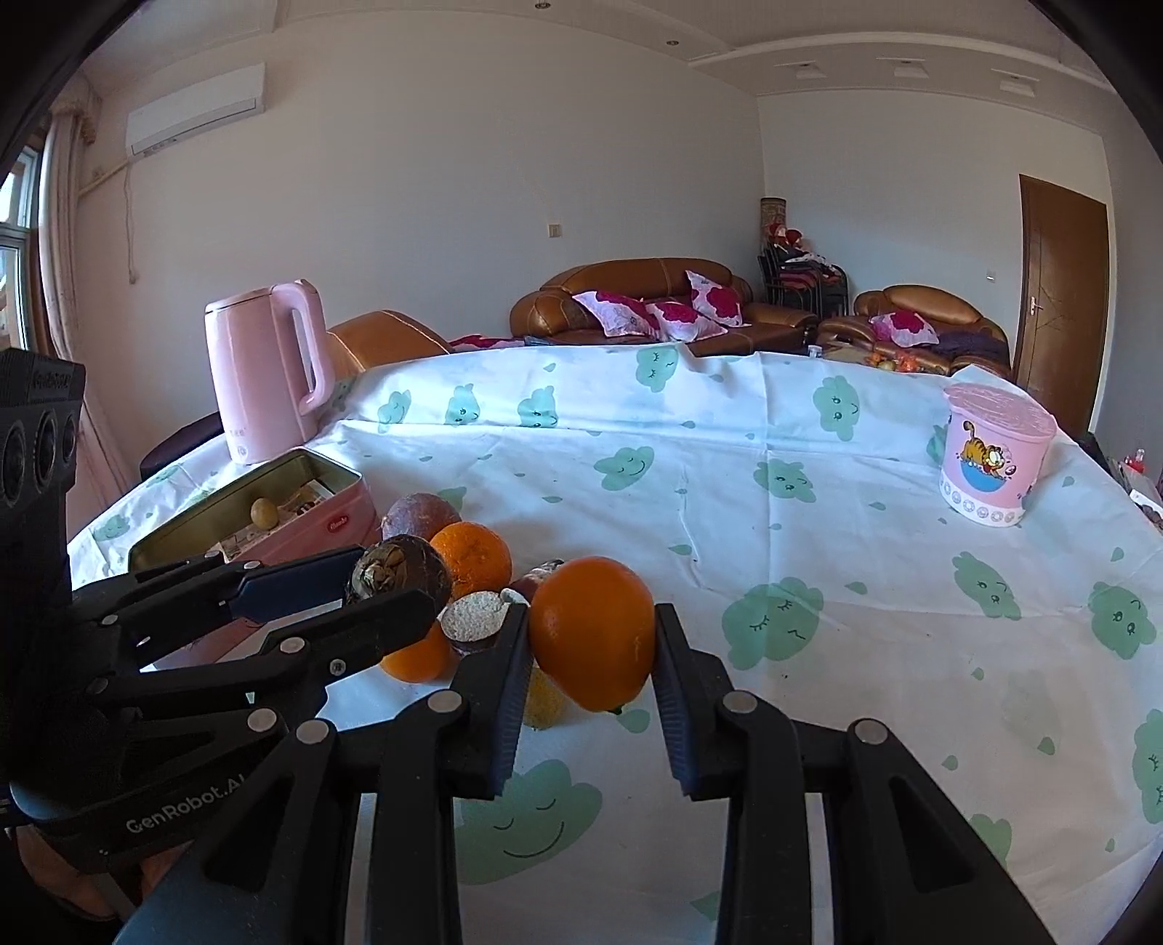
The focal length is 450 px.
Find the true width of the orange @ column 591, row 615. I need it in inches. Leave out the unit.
1.2
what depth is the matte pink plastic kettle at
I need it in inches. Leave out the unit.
17.5
